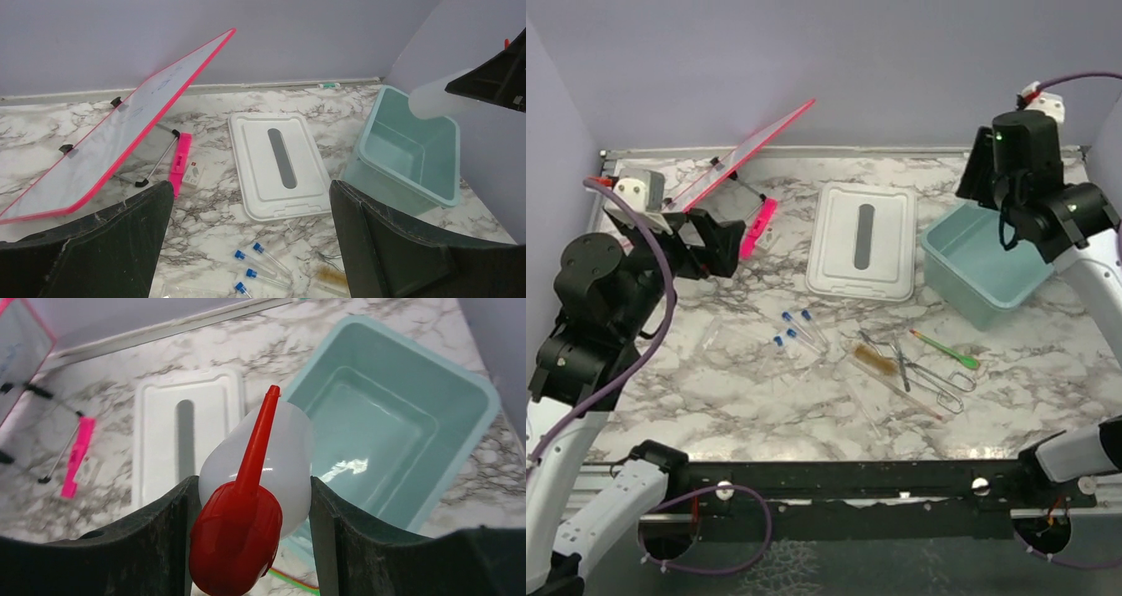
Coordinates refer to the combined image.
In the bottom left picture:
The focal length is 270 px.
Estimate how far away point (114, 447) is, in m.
0.520
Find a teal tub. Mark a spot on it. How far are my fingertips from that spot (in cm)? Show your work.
Where the fingertips would meet: at (254, 482), depth ≈ 14.9 cm
Teal tub: at (471, 422), depth ≈ 31.3 cm
Forward = object depth - fingertip depth = 31.3 - 14.9 = 16.4 cm
Right of the fingertips ≈ 24.9 cm
Down from the fingertips ≈ -5.0 cm
Total distance = √(forward² + right² + down²) = √(16.4² + 24.9² + (-5.0)²) = 30.2 cm
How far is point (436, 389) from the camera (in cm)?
35.3
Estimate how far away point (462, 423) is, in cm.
33.5
